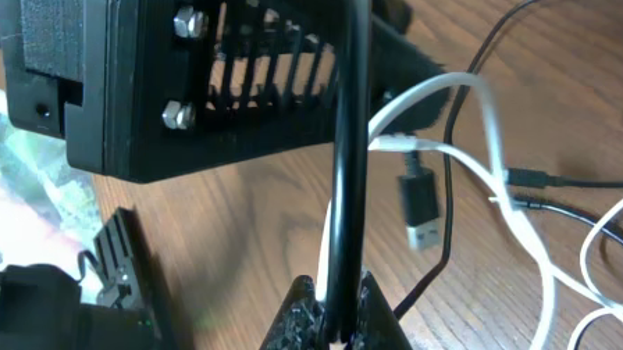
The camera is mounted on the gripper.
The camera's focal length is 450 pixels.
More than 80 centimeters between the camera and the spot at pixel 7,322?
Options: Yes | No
No
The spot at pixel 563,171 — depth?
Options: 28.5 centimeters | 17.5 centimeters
28.5 centimeters
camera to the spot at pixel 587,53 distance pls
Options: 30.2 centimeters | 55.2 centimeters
30.2 centimeters
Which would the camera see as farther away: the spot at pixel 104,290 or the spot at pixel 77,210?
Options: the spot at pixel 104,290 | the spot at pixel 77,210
the spot at pixel 77,210
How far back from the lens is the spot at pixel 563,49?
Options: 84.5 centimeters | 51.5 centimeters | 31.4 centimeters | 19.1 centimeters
31.4 centimeters
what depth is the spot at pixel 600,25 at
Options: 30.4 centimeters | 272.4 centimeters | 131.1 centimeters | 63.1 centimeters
30.4 centimeters
